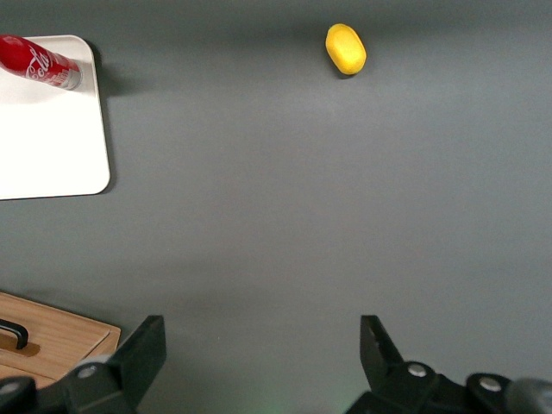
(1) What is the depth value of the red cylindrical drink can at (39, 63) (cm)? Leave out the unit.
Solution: 47.6
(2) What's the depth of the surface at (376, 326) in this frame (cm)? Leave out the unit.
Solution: 12.7
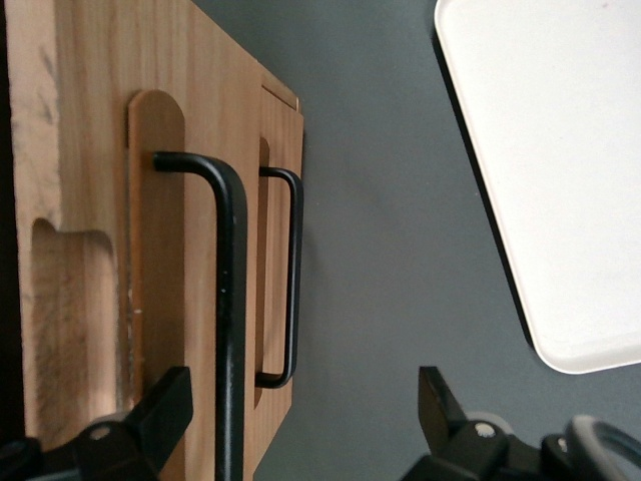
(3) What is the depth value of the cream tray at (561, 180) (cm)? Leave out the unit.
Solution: 35.5
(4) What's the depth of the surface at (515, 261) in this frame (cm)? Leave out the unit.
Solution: 37.3
